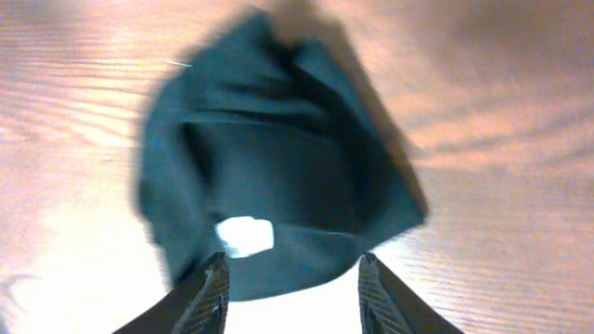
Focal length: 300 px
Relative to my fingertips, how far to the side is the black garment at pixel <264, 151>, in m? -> Seen from the wrist camera, the black garment at pixel <264, 151> is offset from the fingertips by 0.020 metres to the left.
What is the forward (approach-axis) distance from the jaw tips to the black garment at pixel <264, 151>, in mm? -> The gripper's remaining advance to be level with the black garment at pixel <264, 151> is 111 millimetres.
